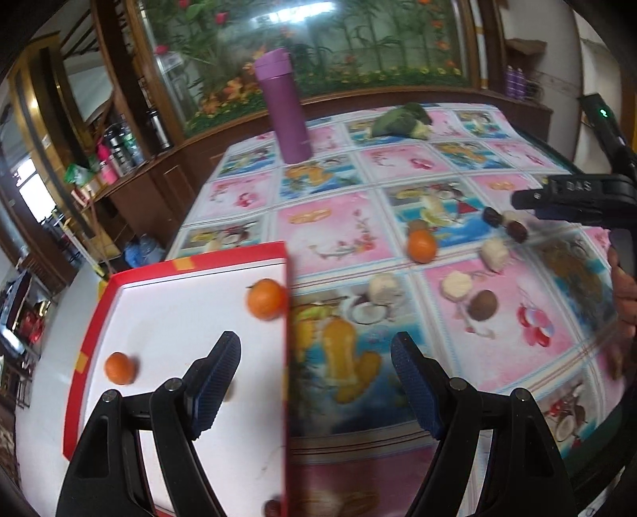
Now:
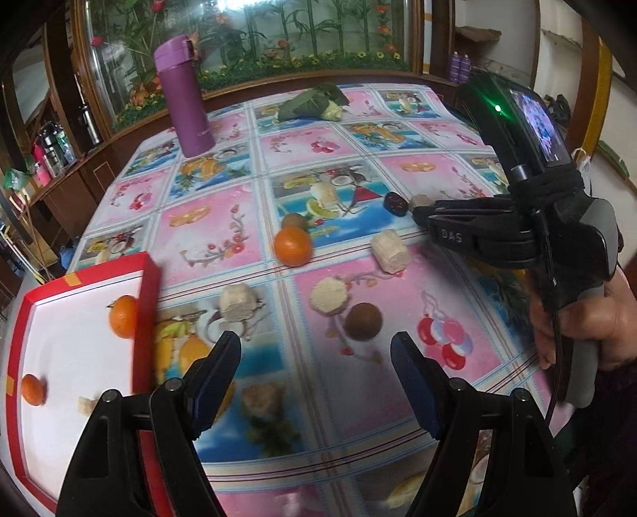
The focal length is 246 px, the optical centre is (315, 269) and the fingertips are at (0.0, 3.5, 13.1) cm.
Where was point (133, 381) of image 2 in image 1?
[285, 356]
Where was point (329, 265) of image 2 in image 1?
[449, 263]
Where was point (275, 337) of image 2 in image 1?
[415, 318]
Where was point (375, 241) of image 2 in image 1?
[485, 245]
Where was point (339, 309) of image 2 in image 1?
[464, 297]
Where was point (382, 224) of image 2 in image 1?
[483, 233]
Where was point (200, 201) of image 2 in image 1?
[318, 204]
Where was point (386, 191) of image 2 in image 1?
[482, 206]
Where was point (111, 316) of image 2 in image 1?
[250, 296]
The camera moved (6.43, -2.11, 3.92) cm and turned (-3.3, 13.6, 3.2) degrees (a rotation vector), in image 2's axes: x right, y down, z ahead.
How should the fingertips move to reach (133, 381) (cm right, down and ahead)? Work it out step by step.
Match in image 1: (285, 356)
Lens distortion: too large to triangulate
Depth by eye ~ 11.5 cm
Right of the camera ~ -11.9 cm
Down from the camera ~ 7.3 cm
From the fingertips = (right, down, depth) - fingertips = (-11.9, 7.3, 11.5) - (0.0, 3.5, 13.1) = (-11.9, 3.8, -1.6) cm
If I closed now, would that point be between the fingertips? no
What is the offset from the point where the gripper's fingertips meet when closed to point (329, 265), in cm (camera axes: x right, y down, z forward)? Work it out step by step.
Match in image 1: (449, 263)
Lens distortion: too large to triangulate
Depth by eye ~ 19.9 cm
Right of the camera = (x - centre x) * depth / focal length = (329 - 315) * 19.9 / 246 = 1.1 cm
Down from the camera = (y - centre y) * depth / focal length = (265 - 269) * 19.9 / 246 = -0.3 cm
From the fingertips = (right, down, depth) - fingertips = (1.1, -0.3, 19.9) - (0.0, 3.5, 13.1) = (1.1, -3.8, 6.8) cm
If I closed now, would that point be between the fingertips? no
